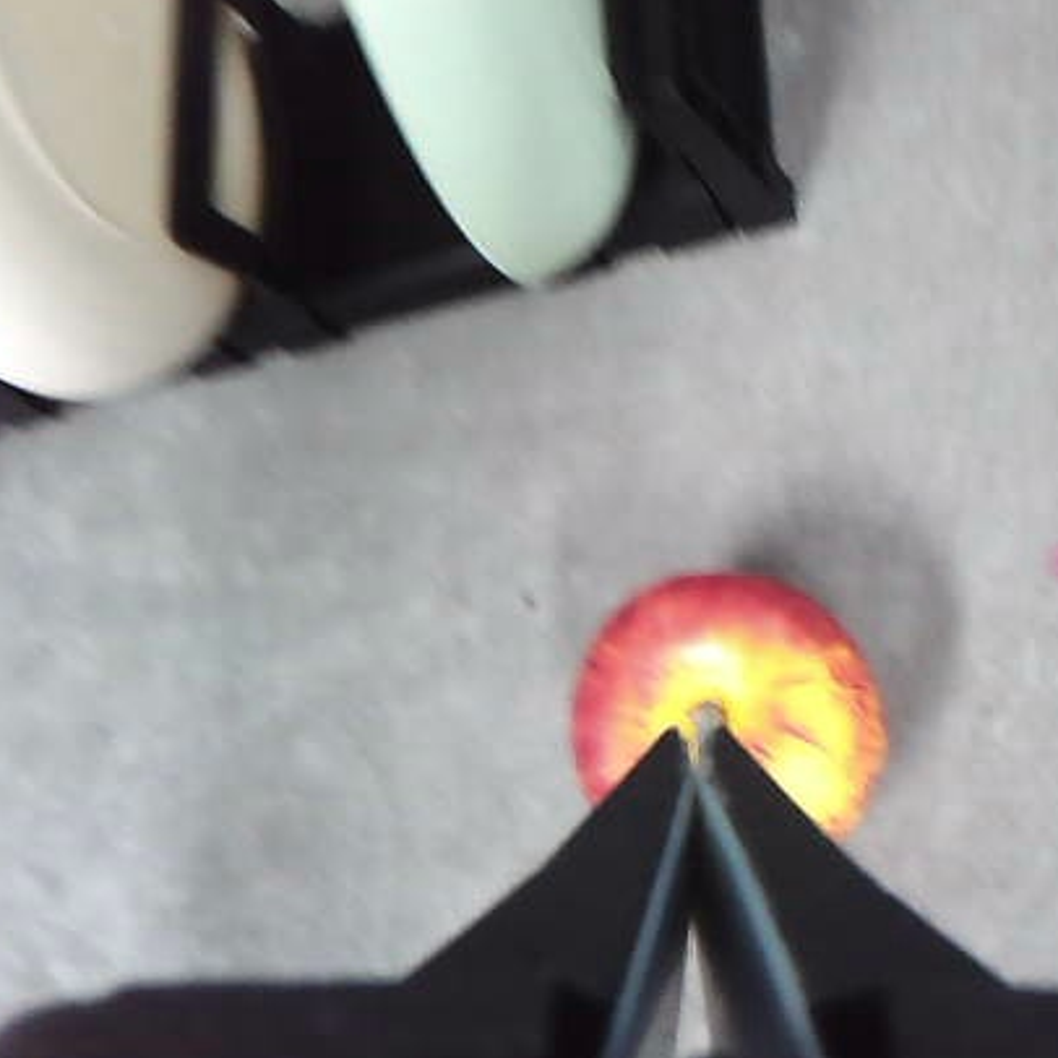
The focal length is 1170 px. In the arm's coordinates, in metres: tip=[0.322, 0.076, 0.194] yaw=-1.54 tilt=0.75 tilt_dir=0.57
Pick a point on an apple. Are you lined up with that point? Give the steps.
Apple: pixel (730, 699)
Spot straight below the gripper: (1004, 804)
Error right in the image: about -0.048 m
Error up in the image: about 0.021 m
Image right, in the arm's axes = (cos(yaw), sin(yaw)) = (cos(-1.54), sin(-1.54)) = (0.031, -1.000)
Image up, in the arm's axes = (-sin(yaw), cos(yaw)) = (1.000, 0.031)
Move = error right * image right + error up * image up = -0.048 * (0.031, -1.000) + 0.021 * (1.000, 0.031) = (0.020, 0.049) m
New position = tip + move = (0.322, 0.076) + (0.020, 0.049) = (0.342, 0.125) m
Distance to move = sqrt(0.020^2 + 0.049^2) = 0.053 m
Lined up (within 0.02 m)? 0.053 >= 0.02, so no
